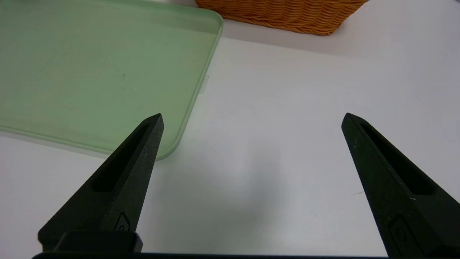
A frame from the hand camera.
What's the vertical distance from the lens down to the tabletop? 0.236 meters.
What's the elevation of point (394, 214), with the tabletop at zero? 0.158 meters.
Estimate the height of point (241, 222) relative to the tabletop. 0.000 meters.
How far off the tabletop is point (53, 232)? 0.172 meters.
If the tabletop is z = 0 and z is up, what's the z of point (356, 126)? 0.149 meters.
